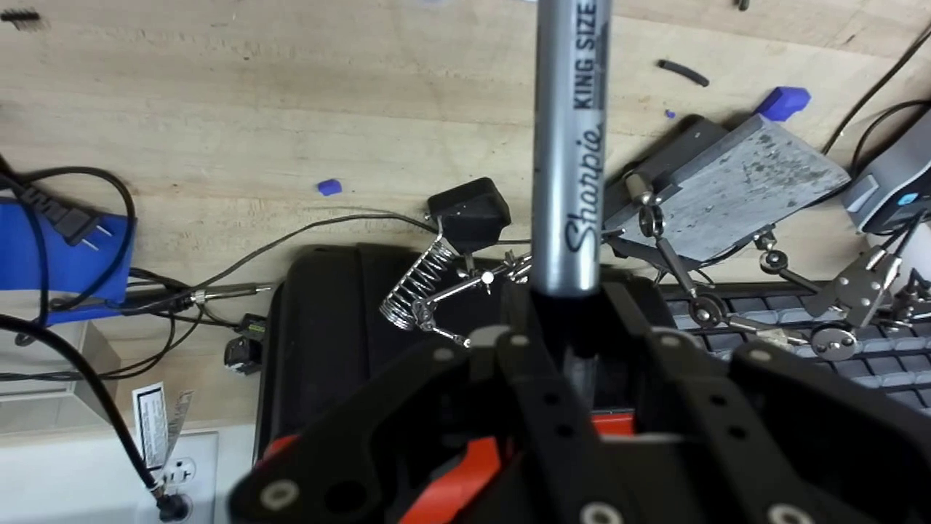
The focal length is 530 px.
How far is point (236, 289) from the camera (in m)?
0.494
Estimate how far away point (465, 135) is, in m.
0.373
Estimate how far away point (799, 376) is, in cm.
11.2
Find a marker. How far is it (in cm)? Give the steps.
Position in the image: (571, 145)
Opposite edges: (534, 147), (604, 149)
Span in pixels = sqrt((604 - 534)^2 + (149 - 147)^2) = 70 px
Physical span: about 2.0 cm
Depth = focal length * physical span / span in pixels = 530 * 2.0 / 70 = 15.1 cm
